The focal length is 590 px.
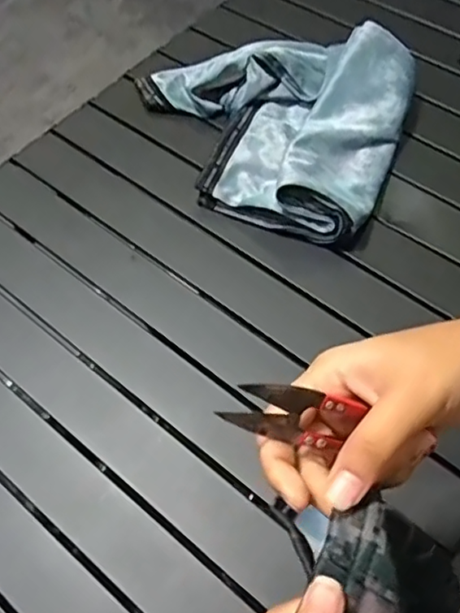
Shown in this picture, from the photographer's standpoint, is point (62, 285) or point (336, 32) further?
point (336, 32)

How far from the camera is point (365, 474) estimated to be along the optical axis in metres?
0.229

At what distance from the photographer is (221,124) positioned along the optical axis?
0.673 metres

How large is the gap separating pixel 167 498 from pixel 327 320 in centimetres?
21.0

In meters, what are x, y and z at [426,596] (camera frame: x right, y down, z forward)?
(0.141, 0.208, 0.403)

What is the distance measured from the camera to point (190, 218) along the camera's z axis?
1.993 ft

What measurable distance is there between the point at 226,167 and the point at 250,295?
0.135 meters

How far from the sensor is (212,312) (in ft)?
1.761

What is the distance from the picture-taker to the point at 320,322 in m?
0.531

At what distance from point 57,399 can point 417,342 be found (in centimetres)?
34.7

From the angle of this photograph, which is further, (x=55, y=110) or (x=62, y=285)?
(x=55, y=110)

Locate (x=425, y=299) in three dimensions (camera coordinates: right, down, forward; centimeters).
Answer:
(17.8, -0.7, 53.1)

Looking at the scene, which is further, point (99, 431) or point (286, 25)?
point (286, 25)

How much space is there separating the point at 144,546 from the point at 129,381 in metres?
0.142

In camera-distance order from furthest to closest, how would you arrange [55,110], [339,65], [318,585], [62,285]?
[55,110] → [339,65] → [62,285] → [318,585]

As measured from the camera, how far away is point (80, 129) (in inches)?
27.07

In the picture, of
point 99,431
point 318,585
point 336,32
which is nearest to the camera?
point 318,585

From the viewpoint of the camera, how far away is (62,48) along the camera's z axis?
4.906 ft

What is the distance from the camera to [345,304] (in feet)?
1.786

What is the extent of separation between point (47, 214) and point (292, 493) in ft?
1.578

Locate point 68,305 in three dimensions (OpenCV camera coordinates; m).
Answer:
(-0.152, 0.000, 0.563)

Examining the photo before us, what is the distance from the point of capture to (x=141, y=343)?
1.744 feet

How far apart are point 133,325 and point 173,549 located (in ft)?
0.664
